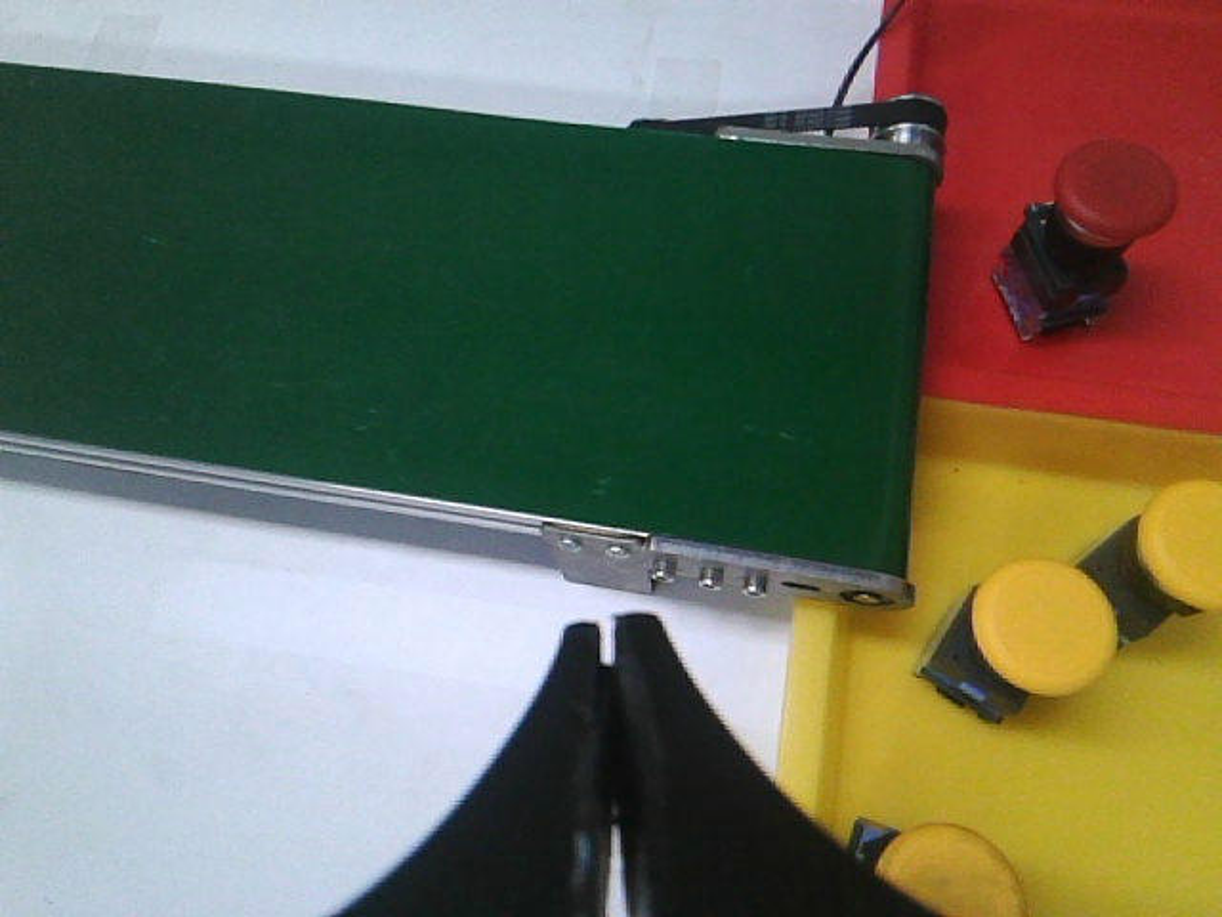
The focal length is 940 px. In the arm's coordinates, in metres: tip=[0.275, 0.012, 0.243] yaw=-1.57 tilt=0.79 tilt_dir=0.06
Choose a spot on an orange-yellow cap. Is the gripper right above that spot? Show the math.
Orange-yellow cap: at (944, 864)
Where the gripper would land: (665, 810)
Gap right in the picture ≈ 0.072 m
Gap up in the picture ≈ -0.018 m
Picture right, in the arm's axes = (cos(yaw), sin(yaw)) = (cos(-1.57), sin(-1.57)) = (0.001, -1.000)
Picture up, in the arm's axes = (-sin(yaw), cos(yaw)) = (1.000, 0.001)
Move = gap right × picture right + gap up × picture up = 0.072 × (0.001, -1.000) + (-0.018) × (1.000, 0.001) = (-0.018, -0.072) m
Target = tip + move = (0.275, 0.012) + (-0.018, -0.072) = (0.257, -0.060) m
Length of the move = √((-0.018)² + (-0.072)²) = 0.074 m
Lined up (within 0.02 m)? 0.074 ≥ 0.02, so no
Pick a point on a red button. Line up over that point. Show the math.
Red button: at (1114, 186)
Where the gripper would land: (665, 810)
Gap right in the picture ≈ 0.155 m
Gap up in the picture ≈ 0.183 m
Picture right, in the arm's axes = (cos(yaw), sin(yaw)) = (cos(-1.57), sin(-1.57)) = (0.001, -1.000)
Picture up, in the arm's axes = (-sin(yaw), cos(yaw)) = (1.000, 0.001)
Move = gap right × picture right + gap up × picture up = 0.155 × (0.001, -1.000) + 0.183 × (1.000, 0.001) = (0.183, -0.155) m
Target = tip + move = (0.275, 0.012) + (0.183, -0.155) = (0.458, -0.143) m
Length of the move = √(0.183² + (-0.155)²) = 0.240 m
Already lined up (within 0.02 m)? 0.240 ≥ 0.02, so no
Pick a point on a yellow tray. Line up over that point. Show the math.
Yellow tray: at (1096, 784)
Where the gripper would land: (665, 810)
Gap right in the picture ≈ 0.143 m
Gap up in the picture ≈ 0.006 m
Picture right, in the arm's axes = (cos(yaw), sin(yaw)) = (cos(-1.57), sin(-1.57)) = (0.001, -1.000)
Picture up, in the arm's axes = (-sin(yaw), cos(yaw)) = (1.000, 0.001)
Move = gap right × picture right + gap up × picture up = 0.143 × (0.001, -1.000) + 0.006 × (1.000, 0.001) = (0.006, -0.143) m
Target = tip + move = (0.275, 0.012) + (0.006, -0.143) = (0.281, -0.131) m
Length of the move = √(0.006² + (-0.143)²) = 0.143 m
Already lined up (within 0.02 m)? 0.143 ≥ 0.02, so no
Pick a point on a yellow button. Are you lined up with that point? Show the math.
Yellow button: at (1041, 616)
Where the gripper would land: (665, 810)
Gap right in the picture ≈ 0.108 m
Gap up in the picture ≈ 0.044 m
Picture right, in the arm's axes = (cos(yaw), sin(yaw)) = (cos(-1.57), sin(-1.57)) = (0.001, -1.000)
Picture up, in the arm's axes = (-sin(yaw), cos(yaw)) = (1.000, 0.001)
Move = gap right × picture right + gap up × picture up = 0.108 × (0.001, -1.000) + 0.044 × (1.000, 0.001) = (0.044, -0.108) m
Target = tip + move = (0.275, 0.012) + (0.044, -0.108) = (0.319, -0.096) m
Length of the move = √(0.044² + (-0.108)²) = 0.117 m
Lined up (within 0.02 m)? 0.117 ≥ 0.02, so no
